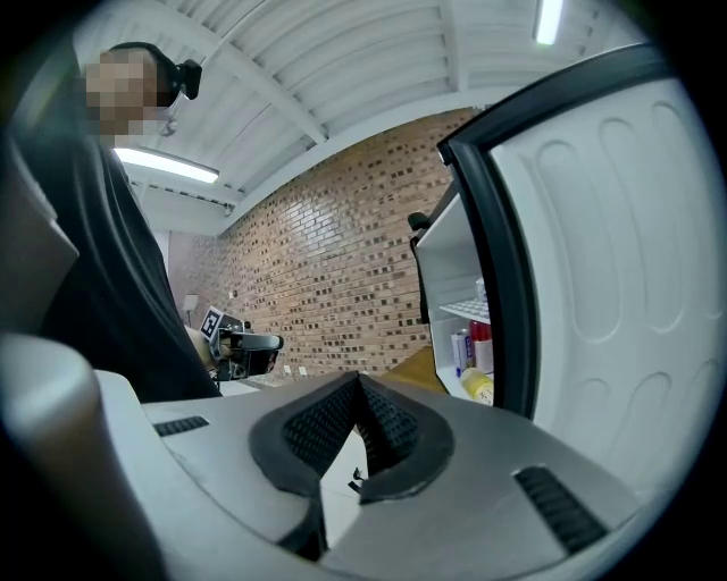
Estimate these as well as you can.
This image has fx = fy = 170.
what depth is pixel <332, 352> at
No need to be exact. 157cm
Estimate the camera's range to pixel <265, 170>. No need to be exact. 178cm
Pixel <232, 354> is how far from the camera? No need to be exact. 28cm
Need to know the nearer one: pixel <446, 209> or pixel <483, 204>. pixel <483, 204>
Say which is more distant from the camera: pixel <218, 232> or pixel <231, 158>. pixel <218, 232>
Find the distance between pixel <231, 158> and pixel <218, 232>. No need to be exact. 139cm
